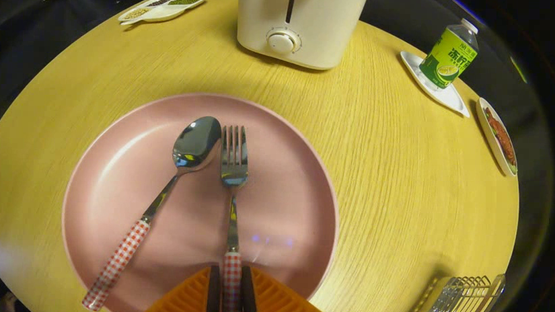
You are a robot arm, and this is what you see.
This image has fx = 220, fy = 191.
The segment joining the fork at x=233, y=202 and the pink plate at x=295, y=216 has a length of 1.8 inches.
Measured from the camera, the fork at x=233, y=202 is 5.9 inches away.
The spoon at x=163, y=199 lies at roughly 5.6 inches from the camera.
